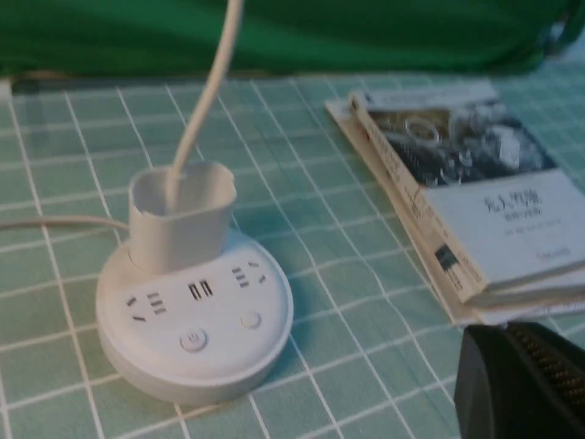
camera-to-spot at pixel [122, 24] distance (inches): 20
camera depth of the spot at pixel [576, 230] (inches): 19
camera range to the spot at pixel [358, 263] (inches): 18
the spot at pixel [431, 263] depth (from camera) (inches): 18
